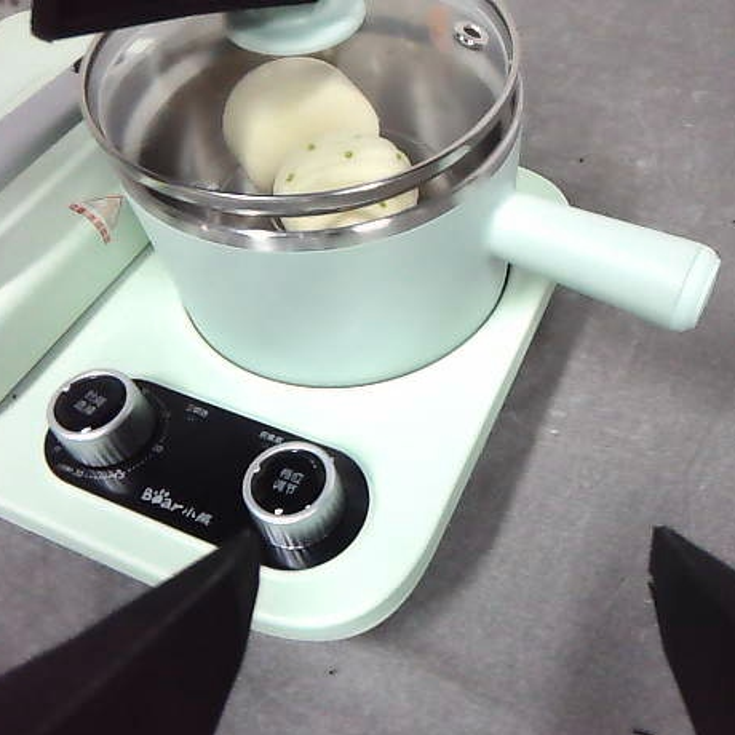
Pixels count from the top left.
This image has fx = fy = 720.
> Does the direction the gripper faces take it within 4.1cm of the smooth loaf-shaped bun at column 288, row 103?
No
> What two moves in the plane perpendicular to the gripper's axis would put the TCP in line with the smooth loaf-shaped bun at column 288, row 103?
Left by 6.8cm; up by 7.1cm
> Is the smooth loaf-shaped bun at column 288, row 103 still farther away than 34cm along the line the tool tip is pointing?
No
